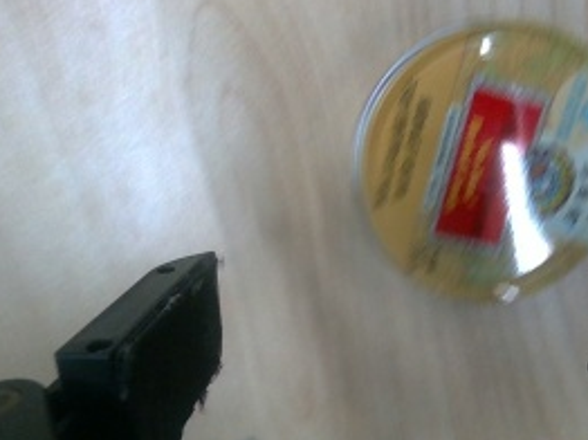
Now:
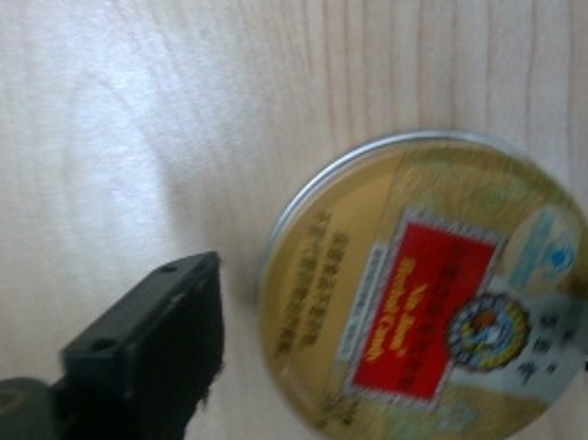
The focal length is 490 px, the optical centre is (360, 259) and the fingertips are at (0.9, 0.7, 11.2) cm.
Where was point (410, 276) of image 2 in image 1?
[479, 133]
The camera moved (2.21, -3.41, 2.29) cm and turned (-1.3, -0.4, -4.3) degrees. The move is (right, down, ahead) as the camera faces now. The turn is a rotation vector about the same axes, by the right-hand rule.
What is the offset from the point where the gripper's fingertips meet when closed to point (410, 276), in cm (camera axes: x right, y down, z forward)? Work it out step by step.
In image 1: (479, 133)
Lens distortion: small
Without the rotation = (479, 133) rotated by (1.3, 0.4, 4.3) degrees = (493, 130)
Shift in y = 130 - 276 = -146 px
Pixels from centre = 130 - 259 = -129 px
Depth = (focal length * move down - pixels from centre * move ahead) / shift = (490 * (-3.41) - (-129) * 2.29) / (-146) = (-1670.9 - (-295.41)) / (-146) = -1375.49 / (-146) = 9.4 cm
Right of the camera = (x - centre x) * depth / focal length = (410 - 360) * 9.4 / 490 = 1.0 cm
Down from the camera = (y - centre y) * depth / focal length = (276 - 259) * 9.4 / 490 = 0.3 cm
Offset = (right, down, depth) - fingertips = (1.0, 0.3, 9.4) - (0.9, 0.7, 11.2) = (0.1, -0.4, -1.8) cm
If I closed now, would that point be between the fingertips? yes
